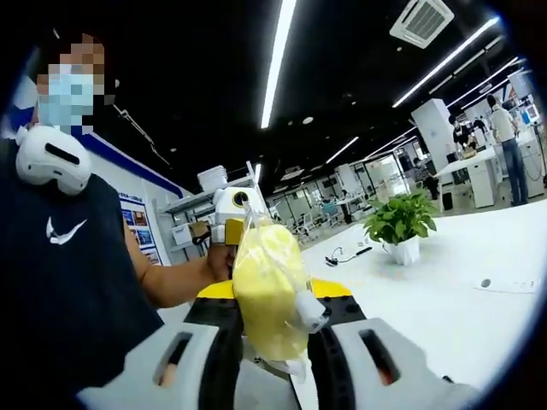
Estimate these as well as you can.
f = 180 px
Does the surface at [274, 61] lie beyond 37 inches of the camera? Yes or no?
yes
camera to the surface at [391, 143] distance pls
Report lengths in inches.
185.0 inches
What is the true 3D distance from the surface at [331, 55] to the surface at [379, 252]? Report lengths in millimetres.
2305 millimetres
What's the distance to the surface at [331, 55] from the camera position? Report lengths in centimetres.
166.2 centimetres
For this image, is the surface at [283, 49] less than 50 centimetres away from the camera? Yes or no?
no
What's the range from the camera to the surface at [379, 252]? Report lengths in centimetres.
90.7 centimetres
